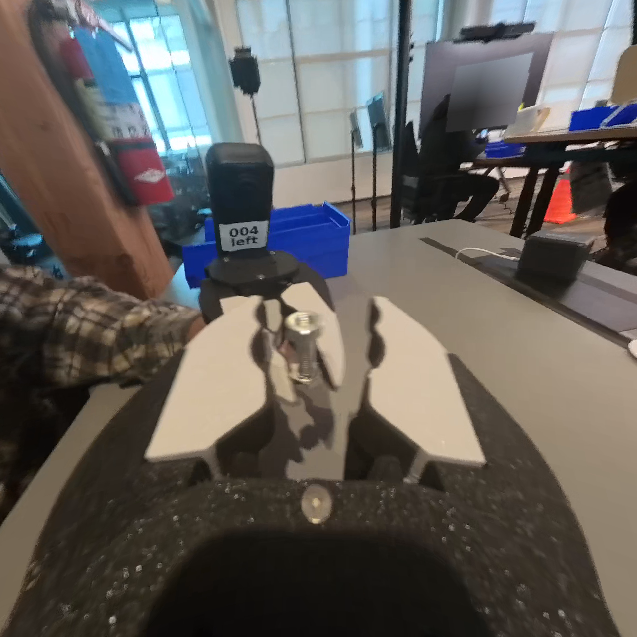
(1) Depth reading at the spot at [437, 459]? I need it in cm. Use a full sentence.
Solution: From where the picture was taken, the spot at [437, 459] is about 6.1 centimetres away.
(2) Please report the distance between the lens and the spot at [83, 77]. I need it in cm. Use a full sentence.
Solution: In this image, the depth of the spot at [83, 77] is roughly 51.9 centimetres.
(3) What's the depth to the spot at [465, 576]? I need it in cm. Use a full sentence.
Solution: From the lens, the spot at [465, 576] is about 4.1 centimetres away.
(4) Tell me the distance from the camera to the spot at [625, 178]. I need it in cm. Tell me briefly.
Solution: The depth at the spot at [625, 178] is 180.2 centimetres.
